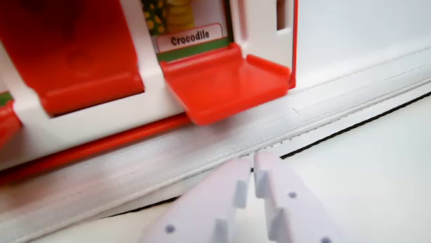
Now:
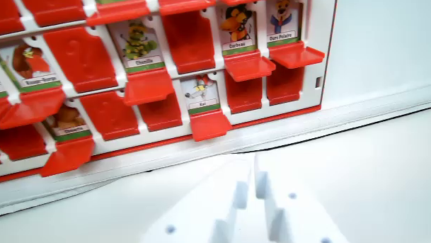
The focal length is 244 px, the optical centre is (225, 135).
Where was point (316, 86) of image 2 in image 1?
[279, 26]
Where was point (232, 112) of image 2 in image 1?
[48, 114]
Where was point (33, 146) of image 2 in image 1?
out of view
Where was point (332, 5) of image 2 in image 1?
out of view
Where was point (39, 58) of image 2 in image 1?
out of view
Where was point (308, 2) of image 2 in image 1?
out of view
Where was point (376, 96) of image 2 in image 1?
[395, 56]
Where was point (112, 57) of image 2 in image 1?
out of view
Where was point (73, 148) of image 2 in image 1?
out of view
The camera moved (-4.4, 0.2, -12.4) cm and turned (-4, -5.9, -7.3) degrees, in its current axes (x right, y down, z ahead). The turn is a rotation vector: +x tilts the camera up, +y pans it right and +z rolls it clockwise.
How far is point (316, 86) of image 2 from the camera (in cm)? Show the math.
In image 1: (279, 26)
Lens distortion: small
Corrected for the turn = (279, 26) rotated by (4, 5.9, 7.3) degrees = (324, 11)
Shift in y = 11 - 86 = -75 px
Pixels from centre = 11 - 135 = -124 px
Depth = (focal length × move down - pixels from centre × move ahead) / shift = (244 × 0.2 - (-124) × (-12.4)) / (-75) = (48.8 - 1537.6) / (-75) = -1488.8 / (-75) = 19.9 cm
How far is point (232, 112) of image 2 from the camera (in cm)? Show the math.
In image 1: (48, 114)
Lens distortion: small
Corrected for the turn = (48, 114) rotated by (4, 5.9, 7.3) degrees = (87, 79)
Shift in x = 87 - 232 = -145 px
Pixels from centre = 87 - 225 = -138 px
Depth = (focal length × move right - pixels from centre × move ahead) / shift = (244 × (-4.4) - (-138) × (-12.4)) / (-145) = (-1073.6 - 1711.2) / (-145) = -2784.8 / (-145) = 19.2 cm
